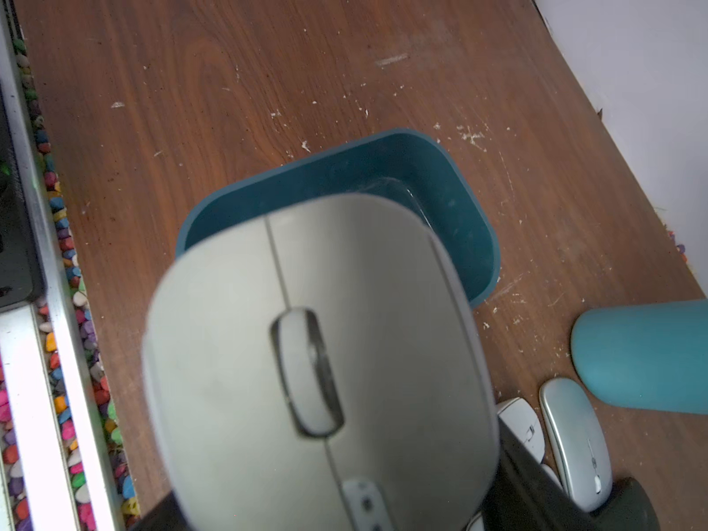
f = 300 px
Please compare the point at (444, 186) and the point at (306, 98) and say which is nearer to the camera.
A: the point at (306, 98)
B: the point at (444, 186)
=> B
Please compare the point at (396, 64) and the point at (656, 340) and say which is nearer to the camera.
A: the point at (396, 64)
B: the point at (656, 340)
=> B
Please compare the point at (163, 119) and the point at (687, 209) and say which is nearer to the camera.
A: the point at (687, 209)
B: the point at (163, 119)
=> B
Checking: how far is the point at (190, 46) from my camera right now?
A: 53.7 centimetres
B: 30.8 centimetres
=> B
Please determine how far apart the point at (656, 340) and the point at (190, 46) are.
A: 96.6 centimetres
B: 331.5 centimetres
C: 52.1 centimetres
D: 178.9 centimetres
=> C
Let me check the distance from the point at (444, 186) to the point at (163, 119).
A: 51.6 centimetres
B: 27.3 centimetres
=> B
